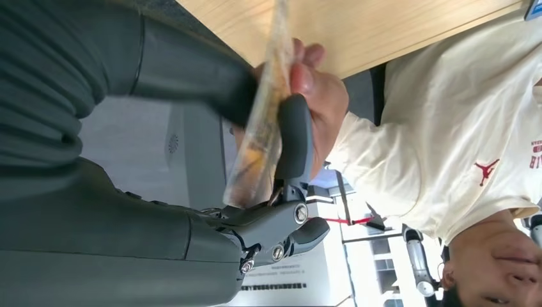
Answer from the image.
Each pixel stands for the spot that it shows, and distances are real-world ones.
Work out how far point (319, 266) is from point (190, 174). -> Approx. 3872 mm
Work out how far point (300, 13) is from point (363, 54). -> Approx. 136 mm
Work out how far point (296, 281) is from point (346, 68). -> Approx. 4501 mm
Which of these two is further from the camera: point (300, 13), point (352, 59)? -> Point (352, 59)
I'd like the distance from the camera to point (190, 174). -> Approx. 1096 mm
